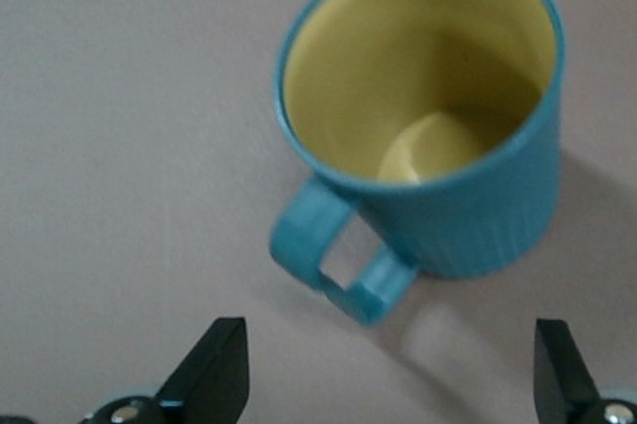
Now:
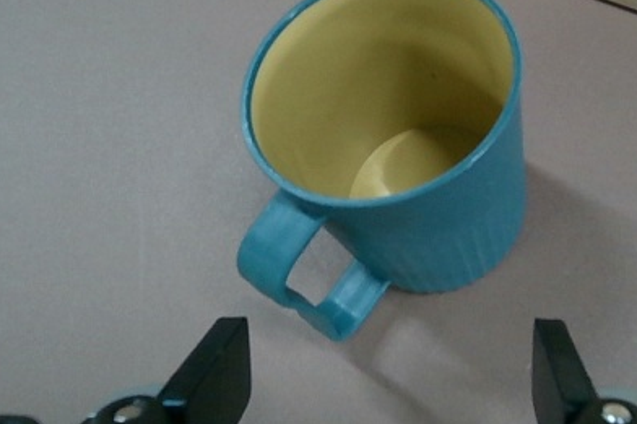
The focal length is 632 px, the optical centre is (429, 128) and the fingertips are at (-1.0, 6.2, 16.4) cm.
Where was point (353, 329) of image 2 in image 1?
[382, 314]
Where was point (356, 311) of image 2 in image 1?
[385, 295]
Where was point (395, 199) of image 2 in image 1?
[431, 185]
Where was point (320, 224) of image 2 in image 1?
[353, 209]
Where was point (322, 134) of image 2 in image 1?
[352, 115]
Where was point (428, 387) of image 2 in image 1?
[456, 373]
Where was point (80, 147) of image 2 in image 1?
[103, 126]
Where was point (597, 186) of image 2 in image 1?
[631, 171]
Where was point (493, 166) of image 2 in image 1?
[530, 153]
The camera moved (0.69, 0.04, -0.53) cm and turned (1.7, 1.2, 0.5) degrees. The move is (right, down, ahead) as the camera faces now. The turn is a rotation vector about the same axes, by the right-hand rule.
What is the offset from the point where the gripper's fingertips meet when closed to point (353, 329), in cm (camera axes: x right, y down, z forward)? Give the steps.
Same point in image 1: (382, 314)
Lens distortion: small
Without the rotation = (382, 314) rotated by (-1.7, -1.2, -0.5) degrees = (370, 335)
Disparity in x = 370 − 353 = 17 px
Pixels from centre = 370 − 429 = -59 px
Depth = (focal length × move right − pixels from centre × move ahead) / disparity = (632 × 0.69 − (-59) × (-0.53)) / 17 = (436.08 − 31.27) / 17 = 404.81 / 17 = 23.8 cm
Right of the camera = (x − centre x) × depth / focal length = (353 − 429) × 23.8 / 632 = -2.9 cm
Down from the camera = (y − centre y) × depth / focal length = (329 − 128) × 23.8 / 632 = 7.6 cm
From the fingertips = (right, down, depth) − fingertips = (-2.9, 7.6, 23.8) − (-1.0, 6.2, 16.4) = (-1.9, 1.4, 7.4) cm
Is that point where the fingertips would close? no
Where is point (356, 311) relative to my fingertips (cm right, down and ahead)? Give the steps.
Same point in image 1: (385, 295)
Lens distortion: small
Without the rotation = (385, 295) rotated by (-1.7, -1.2, -0.5) degrees = (373, 316)
Disparity in x = 373 − 356 = 17 px
Pixels from centre = 373 − 429 = -56 px
Depth = (focal length × move right − pixels from centre × move ahead) / disparity = (632 × 0.69 − (-56) × (-0.53)) / 17 = (436.08 − 29.68) / 17 = 406.4 / 17 = 23.9 cm
Right of the camera = (x − centre x) × depth / focal length = (356 − 429) × 23.9 / 632 = -2.8 cm
Down from the camera = (y − centre y) × depth / focal length = (311 − 128) × 23.9 / 632 = 6.9 cm
From the fingertips = (right, down, depth) − fingertips = (-2.8, 6.9, 23.9) − (-1.0, 6.2, 16.4) = (-1.8, 0.7, 7.5) cm
Is that point where the fingertips would close? no
